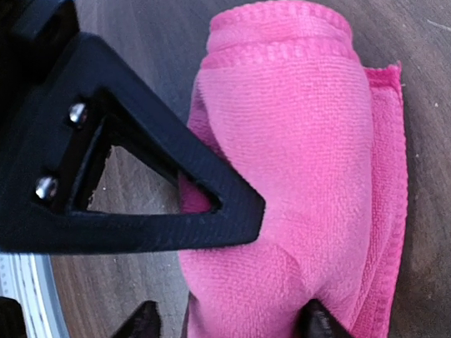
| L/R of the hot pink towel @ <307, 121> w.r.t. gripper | right |
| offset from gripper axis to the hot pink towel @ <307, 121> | 19 millimetres to the right, 69 millimetres up |
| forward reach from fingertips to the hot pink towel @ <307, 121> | 5 millimetres |
